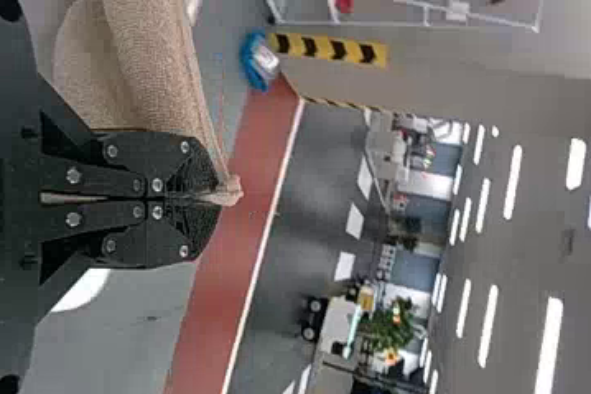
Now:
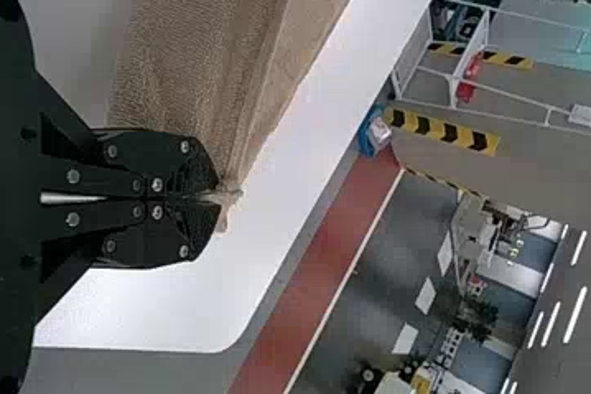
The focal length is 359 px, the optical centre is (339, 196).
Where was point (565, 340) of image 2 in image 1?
[478, 229]
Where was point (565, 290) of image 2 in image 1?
[472, 187]
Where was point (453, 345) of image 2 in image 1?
[389, 259]
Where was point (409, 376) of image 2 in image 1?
[354, 297]
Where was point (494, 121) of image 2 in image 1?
[378, 29]
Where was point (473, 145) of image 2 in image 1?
[363, 59]
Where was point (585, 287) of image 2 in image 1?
[486, 180]
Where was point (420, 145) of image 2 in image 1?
[312, 69]
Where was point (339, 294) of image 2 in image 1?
[267, 238]
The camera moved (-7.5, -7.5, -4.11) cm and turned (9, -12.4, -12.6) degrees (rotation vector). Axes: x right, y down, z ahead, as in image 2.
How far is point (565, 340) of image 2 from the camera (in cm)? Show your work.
Same point in image 1: (478, 229)
Lens distortion: small
With the camera's turn undone = (478, 229) rotated by (-9, 12.4, 12.6) degrees = (564, 339)
Disparity in x = 564 - 565 = -1 px, too small to triangulate
Depth by eye ≈ 722.6 cm
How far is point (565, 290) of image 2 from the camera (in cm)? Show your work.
Same point in image 1: (472, 187)
Lens distortion: small
With the camera's turn undone = (472, 187) rotated by (-9, 12.4, 12.6) degrees = (564, 288)
Disparity in y = 288 - 290 = -2 px, too small to triangulate
Depth by eye ≈ 928.1 cm
